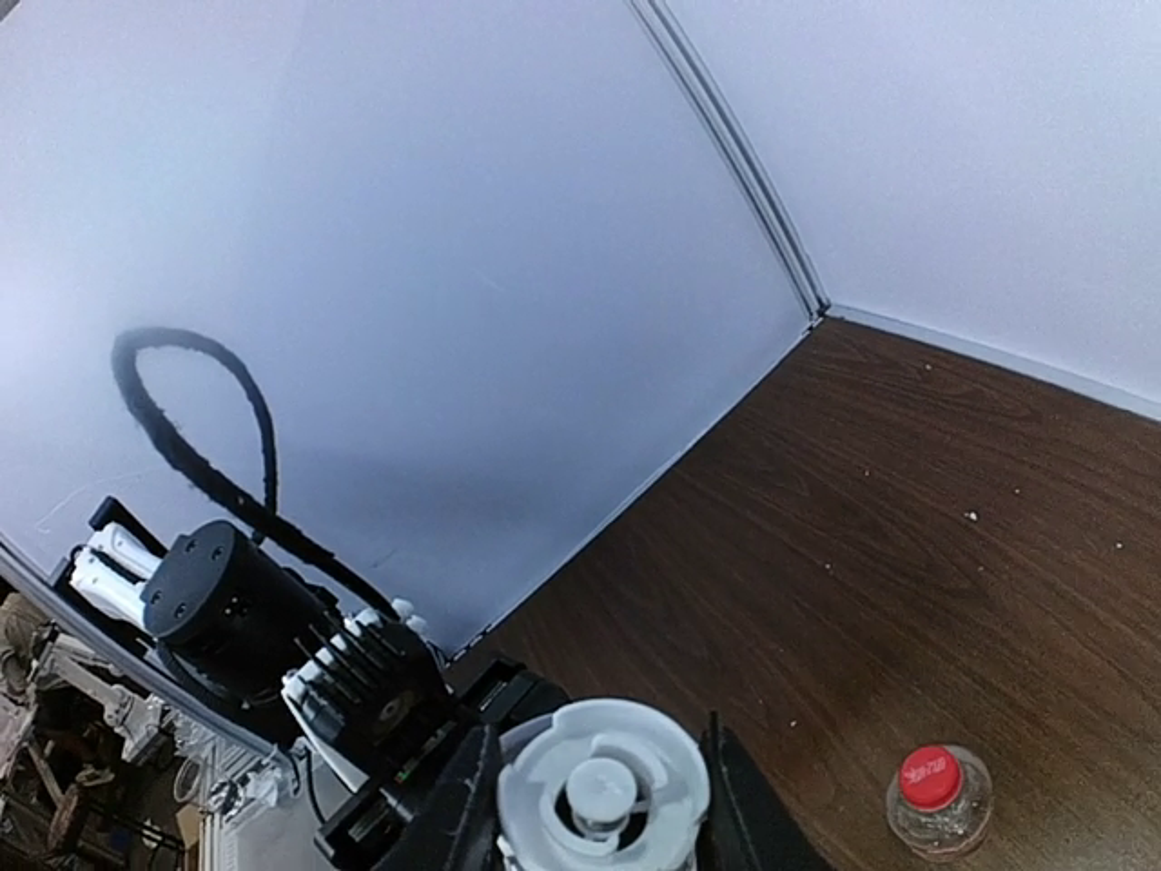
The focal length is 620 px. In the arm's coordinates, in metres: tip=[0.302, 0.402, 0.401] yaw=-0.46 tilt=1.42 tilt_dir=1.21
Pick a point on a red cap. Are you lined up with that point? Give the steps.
Red cap: at (929, 772)
Where the gripper would land if lowered straight down: (599, 761)
Offset right in the image: about 0.042 m
Offset up in the image: about 0.053 m
Image right, in the arm's axes = (cos(yaw), sin(yaw)) = (cos(-0.46), sin(-0.46)) = (0.896, -0.444)
Image up, in the arm's axes = (-sin(yaw), cos(yaw)) = (0.444, 0.896)
Move = offset right * image right + offset up * image up = 0.042 * (0.896, -0.444) + 0.053 * (0.444, 0.896) = (0.061, 0.029) m
Goal = tip + move = (0.302, 0.402) + (0.061, 0.029) = (0.363, 0.431) m
Length of the move = sqrt(0.061^2 + 0.029^2) = 0.068 m
Lined up (within 0.02 m)? 0.068 >= 0.02, so no
